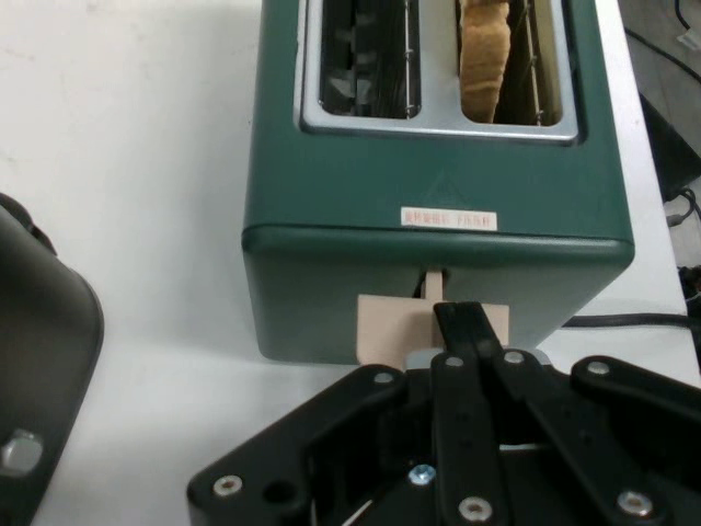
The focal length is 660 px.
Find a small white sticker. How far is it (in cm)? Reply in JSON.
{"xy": [448, 219], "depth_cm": 20.8}
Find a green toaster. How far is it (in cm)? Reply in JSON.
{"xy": [438, 176], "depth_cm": 21.3}
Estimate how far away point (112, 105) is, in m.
0.401
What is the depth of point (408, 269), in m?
0.212
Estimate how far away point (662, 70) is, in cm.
116.1
